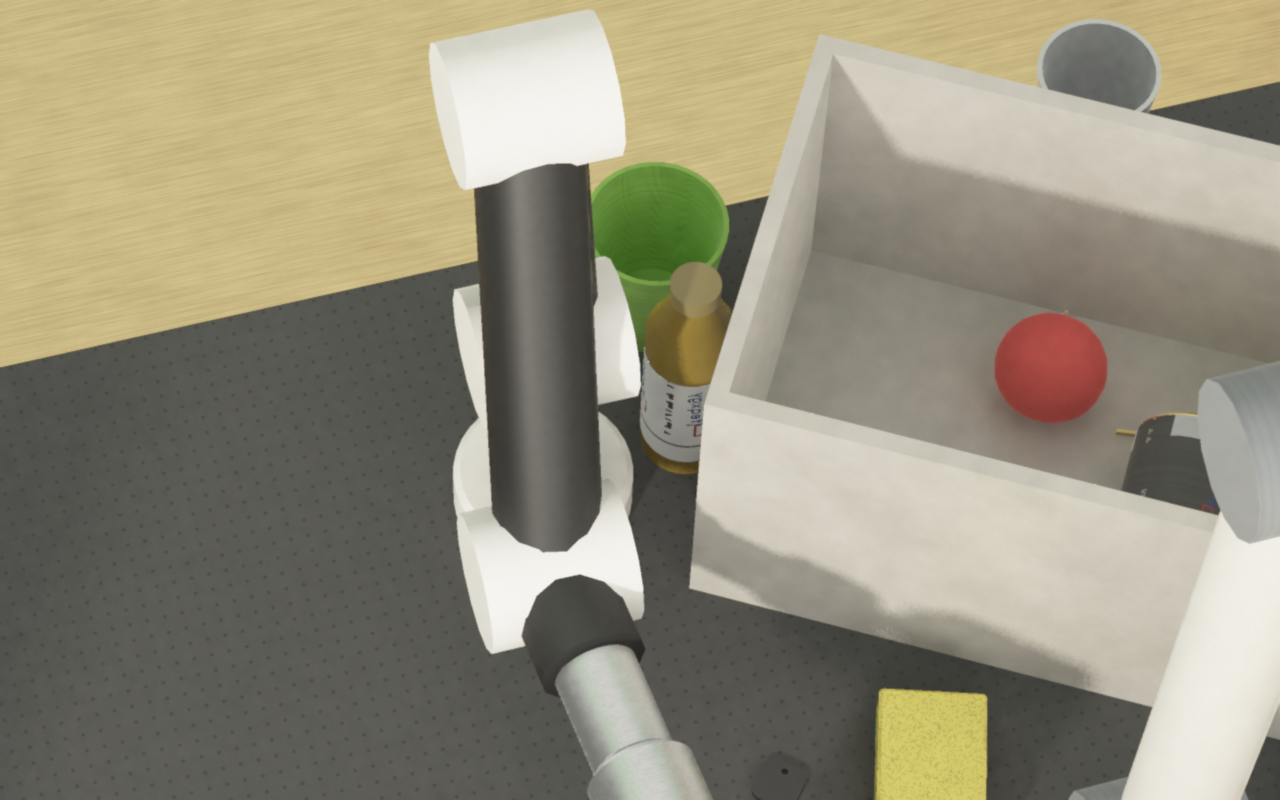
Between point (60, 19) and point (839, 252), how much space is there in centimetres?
124.0

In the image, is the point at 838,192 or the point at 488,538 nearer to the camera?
the point at 488,538

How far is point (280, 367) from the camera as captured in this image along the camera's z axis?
9.636ft

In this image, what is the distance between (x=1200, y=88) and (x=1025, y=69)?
0.484 ft

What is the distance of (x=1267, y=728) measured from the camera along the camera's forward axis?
249.8cm

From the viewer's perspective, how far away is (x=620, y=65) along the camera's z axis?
4028 millimetres

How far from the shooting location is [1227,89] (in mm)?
4034

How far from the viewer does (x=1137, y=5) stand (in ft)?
13.367

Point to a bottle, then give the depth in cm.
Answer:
[681,366], 280.1 cm

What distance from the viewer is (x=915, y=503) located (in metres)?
2.709

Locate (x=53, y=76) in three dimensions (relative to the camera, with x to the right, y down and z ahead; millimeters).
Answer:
(-489, -270, 4007)

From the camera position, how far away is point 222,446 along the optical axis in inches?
114.50

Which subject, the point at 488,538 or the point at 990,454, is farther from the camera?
the point at 990,454

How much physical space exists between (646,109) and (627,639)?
4.469 feet

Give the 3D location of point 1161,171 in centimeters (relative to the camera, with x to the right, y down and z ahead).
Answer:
(30.5, -13.4, 281.0)

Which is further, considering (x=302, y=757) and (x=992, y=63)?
(x=992, y=63)

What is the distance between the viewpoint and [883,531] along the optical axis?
9.010 feet

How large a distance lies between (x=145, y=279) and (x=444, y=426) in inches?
40.82
